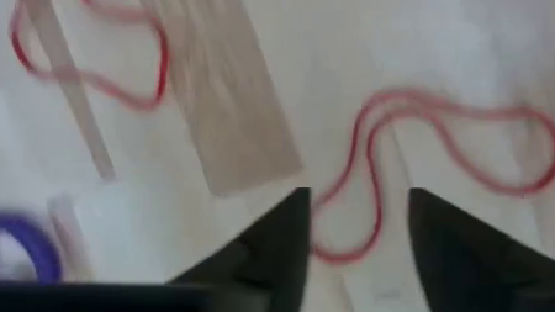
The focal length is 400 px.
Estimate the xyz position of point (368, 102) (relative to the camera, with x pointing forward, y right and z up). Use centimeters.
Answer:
(16.9, 3.9, 2.3)

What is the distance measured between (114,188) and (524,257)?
18.8cm

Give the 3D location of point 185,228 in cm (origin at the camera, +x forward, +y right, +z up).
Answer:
(20.1, -4.3, -3.5)

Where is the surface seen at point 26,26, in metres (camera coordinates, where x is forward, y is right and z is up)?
(0.207, -0.122, 0.064)

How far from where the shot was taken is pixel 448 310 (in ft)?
0.257

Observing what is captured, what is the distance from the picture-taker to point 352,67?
0.169 m

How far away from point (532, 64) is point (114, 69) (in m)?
0.187

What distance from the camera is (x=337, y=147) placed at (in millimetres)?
176

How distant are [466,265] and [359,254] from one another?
0.115 m

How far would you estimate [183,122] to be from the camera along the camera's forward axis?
19.3 centimetres

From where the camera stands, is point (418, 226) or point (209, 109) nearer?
point (418, 226)

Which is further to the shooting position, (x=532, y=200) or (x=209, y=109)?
(x=209, y=109)

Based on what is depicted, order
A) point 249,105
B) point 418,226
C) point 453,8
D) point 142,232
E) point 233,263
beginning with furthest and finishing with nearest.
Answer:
1. point 142,232
2. point 249,105
3. point 453,8
4. point 418,226
5. point 233,263

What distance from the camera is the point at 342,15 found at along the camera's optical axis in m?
0.167

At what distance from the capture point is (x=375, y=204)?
17.5 centimetres

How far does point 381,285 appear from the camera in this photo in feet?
0.589

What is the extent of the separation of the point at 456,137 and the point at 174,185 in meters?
0.131

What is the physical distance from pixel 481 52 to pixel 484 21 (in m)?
0.012

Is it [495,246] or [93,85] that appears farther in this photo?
[93,85]

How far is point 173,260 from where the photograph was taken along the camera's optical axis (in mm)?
205

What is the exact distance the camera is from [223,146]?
0.622 ft

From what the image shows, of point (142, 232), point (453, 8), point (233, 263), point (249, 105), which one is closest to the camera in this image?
point (233, 263)

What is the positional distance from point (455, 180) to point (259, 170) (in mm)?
87
